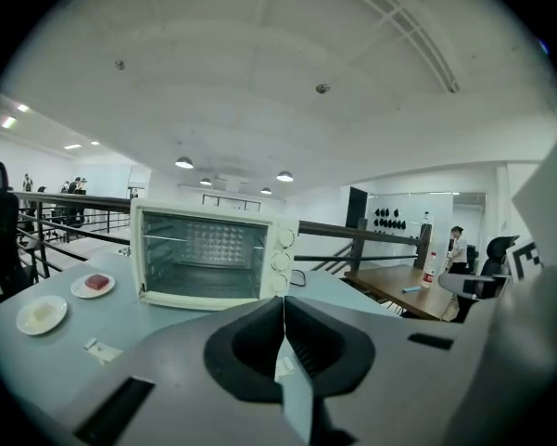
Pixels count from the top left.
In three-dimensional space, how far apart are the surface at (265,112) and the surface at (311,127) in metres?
1.18 m

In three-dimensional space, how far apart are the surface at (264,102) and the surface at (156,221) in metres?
3.38 m

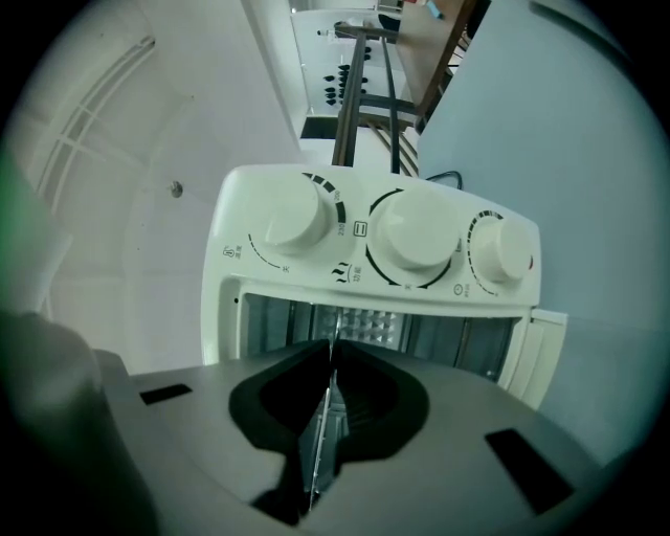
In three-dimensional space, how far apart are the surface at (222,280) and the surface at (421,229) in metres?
0.13 m

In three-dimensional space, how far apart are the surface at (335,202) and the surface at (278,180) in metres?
0.04 m

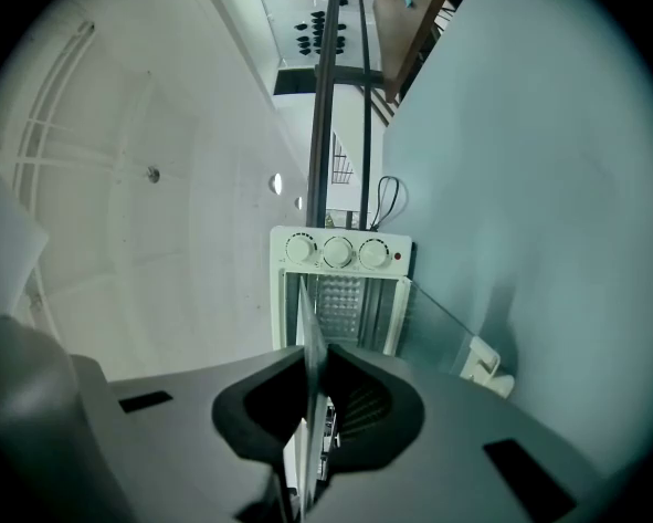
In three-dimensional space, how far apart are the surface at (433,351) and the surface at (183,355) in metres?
3.75 m

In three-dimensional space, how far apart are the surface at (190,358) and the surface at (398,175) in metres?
3.96 m

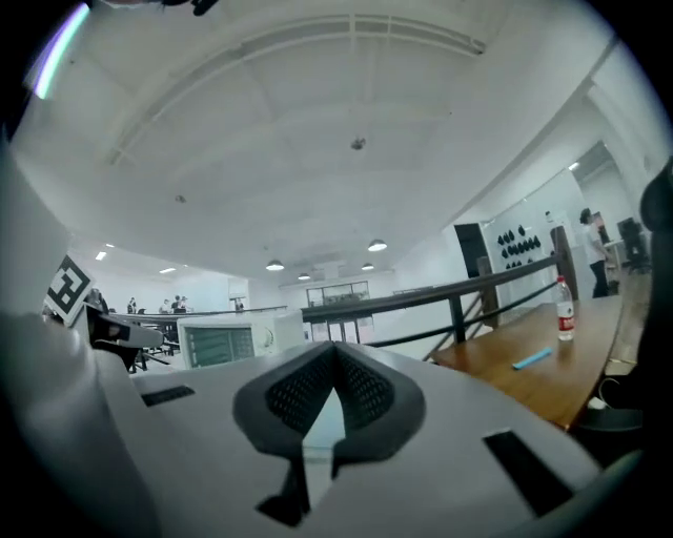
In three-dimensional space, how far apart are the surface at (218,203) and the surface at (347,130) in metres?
3.09 m

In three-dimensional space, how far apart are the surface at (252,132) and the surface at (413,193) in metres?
3.53 m

